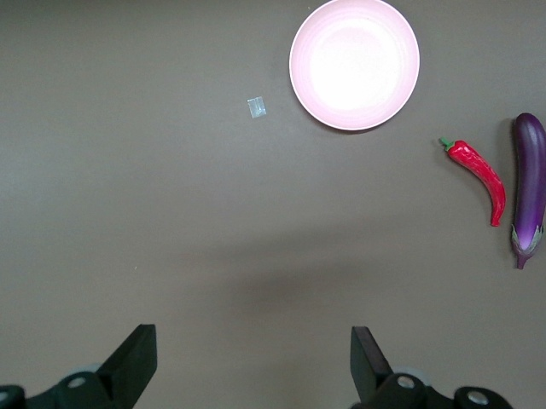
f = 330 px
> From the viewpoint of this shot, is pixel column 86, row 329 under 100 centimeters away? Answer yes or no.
Yes.
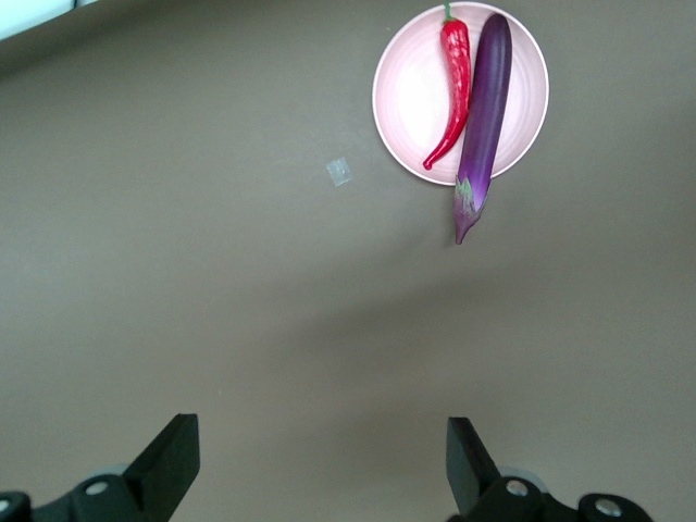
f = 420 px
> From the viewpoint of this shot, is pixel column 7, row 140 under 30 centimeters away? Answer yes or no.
No.
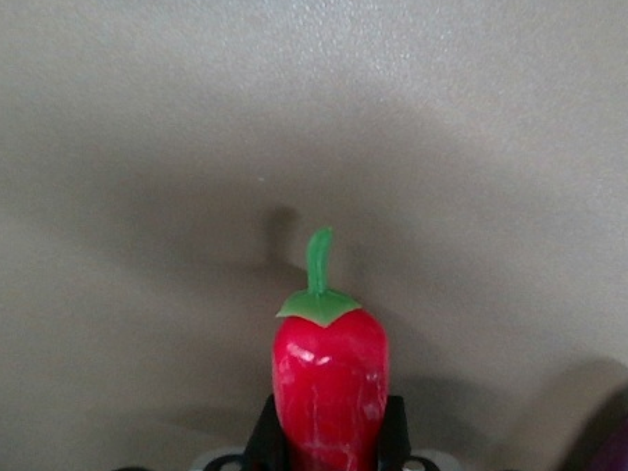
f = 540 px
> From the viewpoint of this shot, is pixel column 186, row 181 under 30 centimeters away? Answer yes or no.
Yes.
